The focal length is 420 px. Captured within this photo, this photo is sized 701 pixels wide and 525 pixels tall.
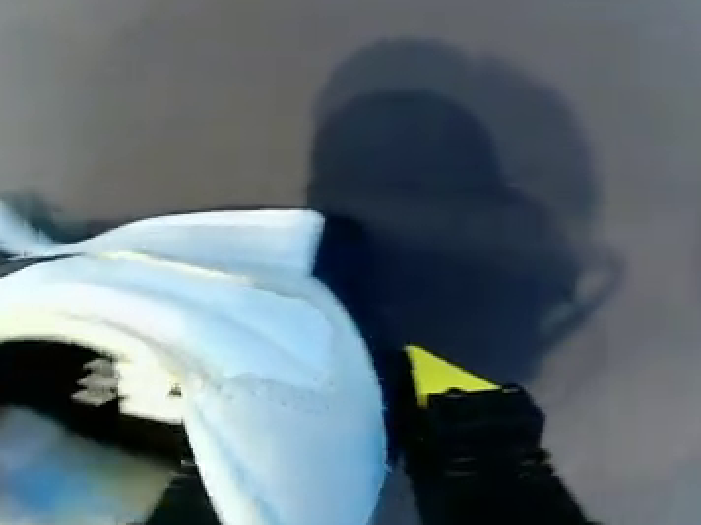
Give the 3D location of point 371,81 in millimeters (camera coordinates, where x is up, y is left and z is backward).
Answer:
(65, -7, -141)

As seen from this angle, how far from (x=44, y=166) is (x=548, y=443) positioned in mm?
270

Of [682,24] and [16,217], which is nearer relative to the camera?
[682,24]

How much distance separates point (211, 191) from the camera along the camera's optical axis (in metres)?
0.154

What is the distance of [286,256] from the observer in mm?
123

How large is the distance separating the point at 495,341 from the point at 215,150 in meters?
0.131

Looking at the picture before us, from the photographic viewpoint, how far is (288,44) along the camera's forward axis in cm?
14.1

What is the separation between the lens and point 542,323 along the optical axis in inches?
5.96

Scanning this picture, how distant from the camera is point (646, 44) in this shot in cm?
12.5

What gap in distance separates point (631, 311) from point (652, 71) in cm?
10.3

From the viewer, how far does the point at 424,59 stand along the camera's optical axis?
0.451 feet

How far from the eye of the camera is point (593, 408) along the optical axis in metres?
0.156

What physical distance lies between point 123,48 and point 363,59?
0.359 feet

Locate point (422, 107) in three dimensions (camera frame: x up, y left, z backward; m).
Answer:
(0.056, -0.026, -0.141)

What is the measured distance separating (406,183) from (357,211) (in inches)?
0.80

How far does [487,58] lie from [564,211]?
0.065 meters

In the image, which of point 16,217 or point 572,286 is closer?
point 572,286

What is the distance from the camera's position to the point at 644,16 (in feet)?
0.402

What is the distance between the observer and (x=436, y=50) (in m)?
0.136

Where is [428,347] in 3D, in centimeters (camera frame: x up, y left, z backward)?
(-3.3, -2.9, -15.7)

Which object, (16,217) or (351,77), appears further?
(16,217)
